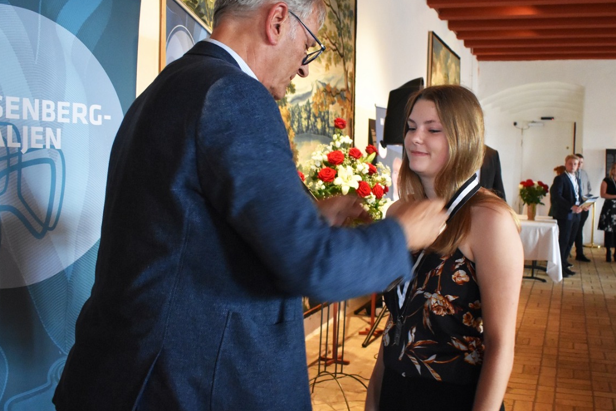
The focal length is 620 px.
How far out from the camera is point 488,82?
14.5 m

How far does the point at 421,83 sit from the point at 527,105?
36.5ft

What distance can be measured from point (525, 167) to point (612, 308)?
8.69m

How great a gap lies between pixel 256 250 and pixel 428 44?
9118 mm

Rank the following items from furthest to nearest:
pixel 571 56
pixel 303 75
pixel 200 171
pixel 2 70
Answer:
pixel 571 56
pixel 2 70
pixel 303 75
pixel 200 171

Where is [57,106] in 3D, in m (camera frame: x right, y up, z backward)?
(-0.87, 0.34, -2.18)

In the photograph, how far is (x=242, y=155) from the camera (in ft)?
3.23

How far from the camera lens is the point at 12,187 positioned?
2.03m

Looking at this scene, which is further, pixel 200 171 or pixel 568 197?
pixel 568 197

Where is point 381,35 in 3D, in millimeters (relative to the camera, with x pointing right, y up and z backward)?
(859, 1984, -7158)

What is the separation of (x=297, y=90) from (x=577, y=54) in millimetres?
10101

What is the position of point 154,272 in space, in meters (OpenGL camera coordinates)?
(-0.26, -0.11, -1.05)

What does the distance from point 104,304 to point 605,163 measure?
47.4 feet

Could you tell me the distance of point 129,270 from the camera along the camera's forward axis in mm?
1078

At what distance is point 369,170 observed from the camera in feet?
12.6

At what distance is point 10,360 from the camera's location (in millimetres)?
2086

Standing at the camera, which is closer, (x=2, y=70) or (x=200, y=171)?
(x=200, y=171)

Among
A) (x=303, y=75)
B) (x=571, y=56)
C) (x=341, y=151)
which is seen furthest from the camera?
(x=571, y=56)

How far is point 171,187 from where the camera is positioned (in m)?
1.03

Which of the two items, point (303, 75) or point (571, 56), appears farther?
point (571, 56)

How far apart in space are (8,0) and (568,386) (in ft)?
14.2

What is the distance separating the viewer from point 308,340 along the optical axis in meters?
5.40

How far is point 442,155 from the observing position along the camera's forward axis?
5.42 feet
